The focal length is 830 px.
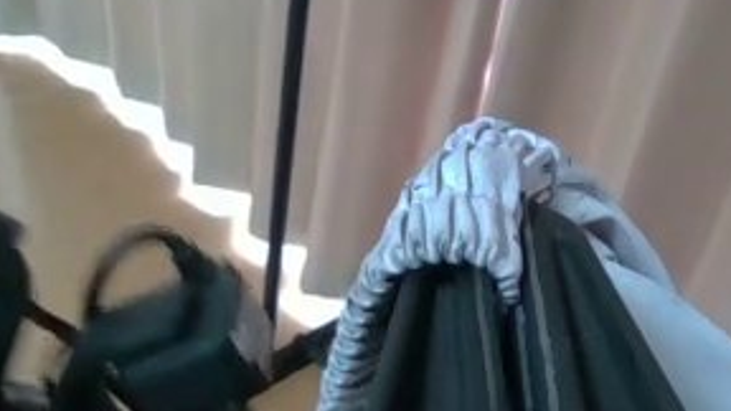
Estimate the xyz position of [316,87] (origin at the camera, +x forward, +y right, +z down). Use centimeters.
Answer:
(118.4, -6.7, -16.4)

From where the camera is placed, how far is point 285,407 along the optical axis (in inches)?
46.01

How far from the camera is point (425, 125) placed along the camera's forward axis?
3.391ft

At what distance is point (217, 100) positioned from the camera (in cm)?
132.0

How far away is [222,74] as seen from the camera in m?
1.283

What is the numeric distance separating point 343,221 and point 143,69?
468 mm

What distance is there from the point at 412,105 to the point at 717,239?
395 mm

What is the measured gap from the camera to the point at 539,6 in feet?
2.783

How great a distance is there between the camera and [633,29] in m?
0.794

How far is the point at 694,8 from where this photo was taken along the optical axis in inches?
29.08

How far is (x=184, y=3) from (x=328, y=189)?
0.343 metres

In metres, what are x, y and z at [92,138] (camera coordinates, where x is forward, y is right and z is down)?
(1.549, -0.490, -0.119)

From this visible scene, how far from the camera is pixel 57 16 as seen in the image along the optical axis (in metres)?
1.501

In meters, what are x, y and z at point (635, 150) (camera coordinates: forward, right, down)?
(0.846, 0.283, -0.057)

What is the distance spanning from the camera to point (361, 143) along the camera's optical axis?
1.116 metres
